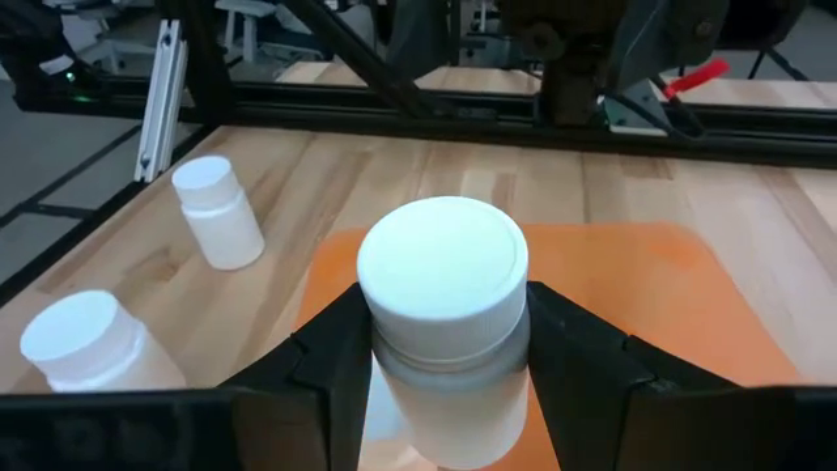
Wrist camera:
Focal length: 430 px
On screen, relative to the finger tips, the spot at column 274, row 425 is lower.
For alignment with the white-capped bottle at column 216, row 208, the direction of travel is left.
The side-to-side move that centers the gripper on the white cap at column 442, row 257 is 4 mm left.
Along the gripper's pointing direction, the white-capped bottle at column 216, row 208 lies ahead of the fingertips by 156 mm.
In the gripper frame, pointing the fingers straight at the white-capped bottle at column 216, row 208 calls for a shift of 134 mm left and 23 mm down.
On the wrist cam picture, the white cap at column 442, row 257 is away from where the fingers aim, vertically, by 14 mm up.
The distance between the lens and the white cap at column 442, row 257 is 103 mm.
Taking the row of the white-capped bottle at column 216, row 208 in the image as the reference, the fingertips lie below it.
